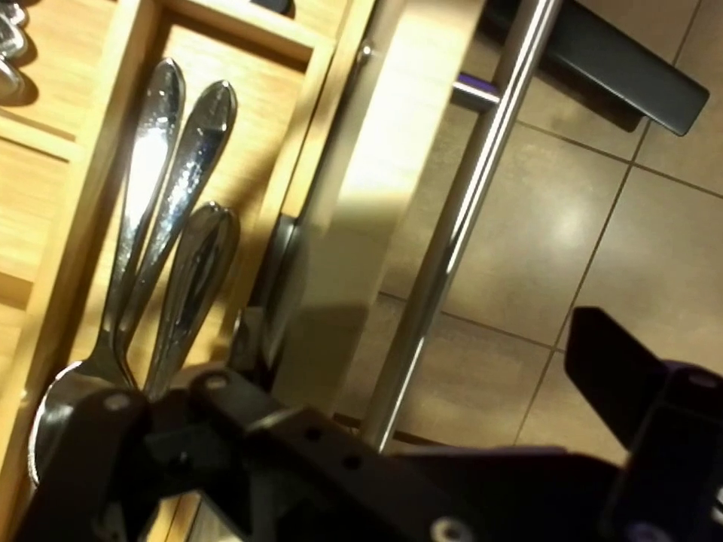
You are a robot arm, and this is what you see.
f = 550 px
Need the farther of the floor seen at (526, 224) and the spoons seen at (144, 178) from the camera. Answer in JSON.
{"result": "floor"}

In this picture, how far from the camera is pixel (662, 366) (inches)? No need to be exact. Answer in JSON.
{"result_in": 5}

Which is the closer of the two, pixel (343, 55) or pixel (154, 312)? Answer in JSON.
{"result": "pixel (343, 55)"}

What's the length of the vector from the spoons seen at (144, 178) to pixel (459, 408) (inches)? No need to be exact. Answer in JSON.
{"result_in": 35}

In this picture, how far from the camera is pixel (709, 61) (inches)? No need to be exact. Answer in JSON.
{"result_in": 38}

